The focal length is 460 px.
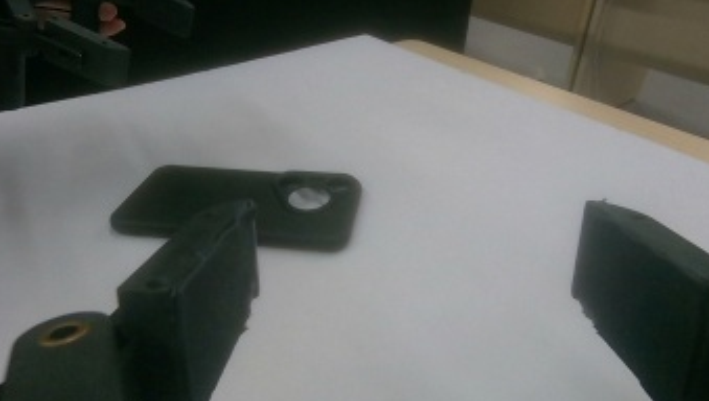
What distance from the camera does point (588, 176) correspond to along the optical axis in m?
0.357

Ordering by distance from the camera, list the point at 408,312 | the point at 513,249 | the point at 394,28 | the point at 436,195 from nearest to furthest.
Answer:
1. the point at 408,312
2. the point at 513,249
3. the point at 436,195
4. the point at 394,28

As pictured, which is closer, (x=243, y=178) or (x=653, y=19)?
(x=243, y=178)

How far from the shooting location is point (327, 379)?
0.220 meters

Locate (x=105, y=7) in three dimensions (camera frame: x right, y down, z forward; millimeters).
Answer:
(-173, -135, 322)

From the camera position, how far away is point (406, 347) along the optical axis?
232mm

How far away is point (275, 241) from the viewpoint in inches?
11.83

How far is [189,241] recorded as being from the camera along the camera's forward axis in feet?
0.253

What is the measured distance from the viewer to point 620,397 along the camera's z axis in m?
0.206

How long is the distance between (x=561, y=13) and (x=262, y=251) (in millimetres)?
1720

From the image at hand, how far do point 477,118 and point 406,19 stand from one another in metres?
0.977

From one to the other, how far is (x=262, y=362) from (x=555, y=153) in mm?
299

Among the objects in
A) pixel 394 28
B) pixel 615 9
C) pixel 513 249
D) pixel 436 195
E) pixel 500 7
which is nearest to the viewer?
pixel 513 249

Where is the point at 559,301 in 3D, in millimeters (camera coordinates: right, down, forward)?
(117, 58, 253)

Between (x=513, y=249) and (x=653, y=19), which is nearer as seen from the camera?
(x=513, y=249)

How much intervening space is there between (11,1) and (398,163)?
0.868 ft

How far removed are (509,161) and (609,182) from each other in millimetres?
79

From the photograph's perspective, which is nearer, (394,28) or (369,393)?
(369,393)

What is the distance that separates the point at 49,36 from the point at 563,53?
6.516 feet

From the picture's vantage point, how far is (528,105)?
467 millimetres

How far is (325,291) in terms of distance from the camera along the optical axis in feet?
0.872

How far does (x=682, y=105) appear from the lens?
1892 millimetres

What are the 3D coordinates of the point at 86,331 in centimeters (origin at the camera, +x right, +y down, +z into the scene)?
(-3.6, 1.8, 6.3)
